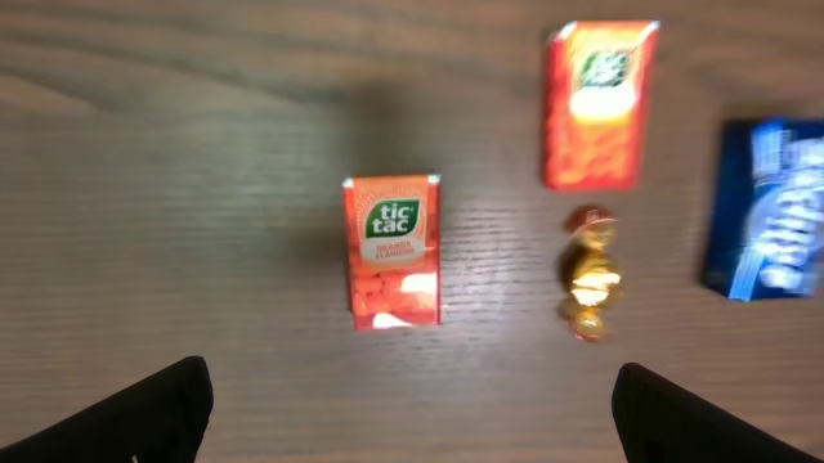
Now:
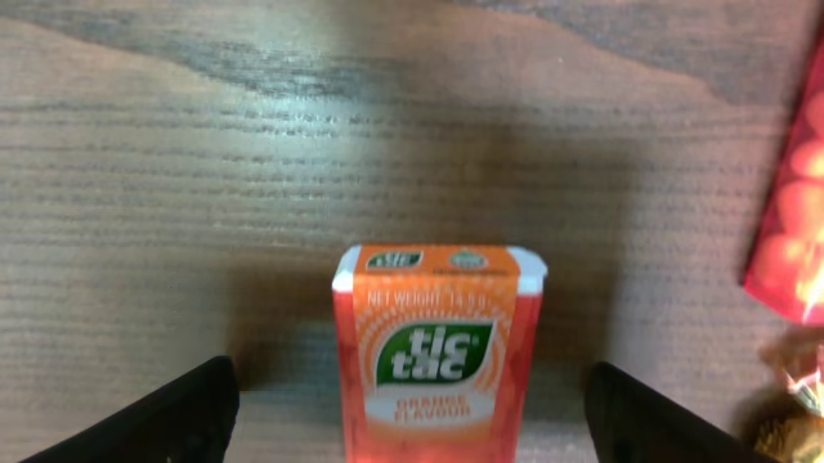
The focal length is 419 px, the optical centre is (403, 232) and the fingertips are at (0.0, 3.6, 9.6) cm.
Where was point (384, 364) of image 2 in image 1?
[369, 225]
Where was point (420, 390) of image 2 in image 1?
[387, 239]
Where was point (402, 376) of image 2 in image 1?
[378, 231]
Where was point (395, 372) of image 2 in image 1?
[375, 229]
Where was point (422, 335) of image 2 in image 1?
[386, 208]
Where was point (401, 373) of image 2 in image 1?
[377, 230]
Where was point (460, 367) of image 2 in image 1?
[406, 224]
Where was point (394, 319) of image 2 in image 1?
[372, 200]
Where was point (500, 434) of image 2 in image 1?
[429, 261]
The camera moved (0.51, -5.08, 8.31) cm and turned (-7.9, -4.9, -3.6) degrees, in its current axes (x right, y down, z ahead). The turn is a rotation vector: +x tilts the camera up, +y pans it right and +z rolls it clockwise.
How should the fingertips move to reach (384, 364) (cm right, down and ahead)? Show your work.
Match in image 1: (369, 225)
Lens distortion: small
Corrected for the turn = (369, 225) rotated by (7.9, 4.9, 3.6) degrees = (407, 166)
Parallax in y = 166 - 364 = -198 px
Pixels from centre = 166 - 232 = -66 px
Depth = (focal length · move down - pixels from centre · move ahead) / parallax = (419 · (-5.08) - (-66) · 8.31) / (-198) = (-2128.52 - (-548.46)) / (-198) = -1580.06 / (-198) = 8.0 cm
Right of the camera = (x - centre x) · depth / focal length = (384 - 403) · 8.0 / 419 = -0.4 cm
Down from the camera = (y - centre y) · depth / focal length = (364 - 232) · 8.0 / 419 = 2.5 cm
From the fingertips = (right, down, depth) - fingertips = (-0.4, 2.5, 8.0) - (0.0, 3.6, 9.6) = (-0.4, -1.1, -1.6) cm
Between the fingers? maybe
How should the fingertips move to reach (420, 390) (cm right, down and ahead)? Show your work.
Match in image 1: (387, 239)
Lens distortion: small
Corrected for the turn = (387, 239) rotated by (7.9, 4.9, 3.6) degrees = (424, 181)
Parallax in y = 181 - 390 = -209 px
Pixels from centre = 181 - 232 = -51 px
Depth = (focal length · move down - pixels from centre · move ahead) / parallax = (419 · (-5.08) - (-51) · 8.31) / (-209) = (-2128.52 - (-423.81)) / (-209) = -1704.71 / (-209) = 8.2 cm
Right of the camera = (x - centre x) · depth / focal length = (420 - 403) · 8.2 / 419 = 0.3 cm
Down from the camera = (y - centre y) · depth / focal length = (390 - 232) · 8.2 / 419 = 3.1 cm
From the fingertips = (right, down, depth) - fingertips = (0.3, 3.1, 8.2) - (0.0, 3.6, 9.6) = (0.3, -0.5, -1.4) cm
Between the fingers? maybe
